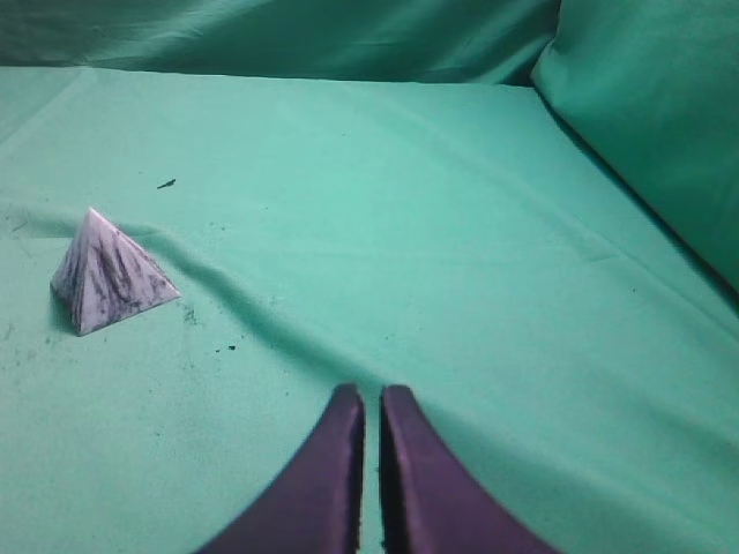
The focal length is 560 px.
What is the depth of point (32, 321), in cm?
33.5
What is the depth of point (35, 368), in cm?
30.7
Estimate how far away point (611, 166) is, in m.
0.52
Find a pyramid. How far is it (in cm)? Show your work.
Position in the image: (109, 282)
Opposite edges: (67, 305), (141, 247)
Size in the image = sqrt((141 - 67)**2 + (305 - 247)**2) = 94 px
Actual size ~ 5.4 cm
Distance from the camera = focal length * actual size / size in the image = 560 * 5.4 / 94 = 32.2 cm
